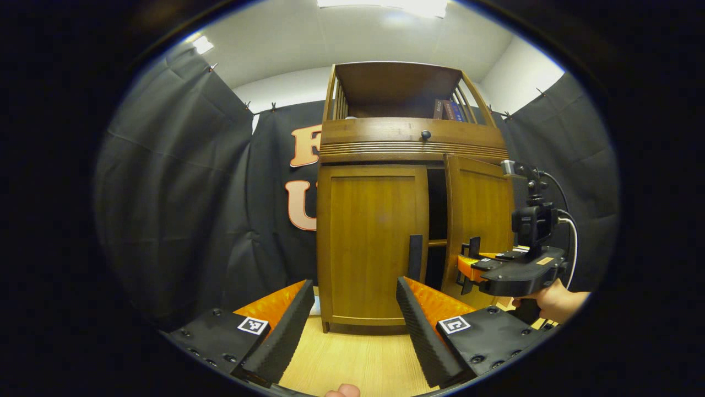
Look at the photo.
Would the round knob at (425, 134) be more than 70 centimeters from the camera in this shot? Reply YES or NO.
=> NO
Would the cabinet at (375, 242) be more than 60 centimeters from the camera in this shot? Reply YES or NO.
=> NO
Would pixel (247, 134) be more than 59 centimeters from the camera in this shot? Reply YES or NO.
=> YES
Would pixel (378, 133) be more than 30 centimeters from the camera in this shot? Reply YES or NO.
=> YES
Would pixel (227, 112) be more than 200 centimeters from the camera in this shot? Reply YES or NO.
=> NO
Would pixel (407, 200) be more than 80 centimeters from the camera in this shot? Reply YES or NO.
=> NO
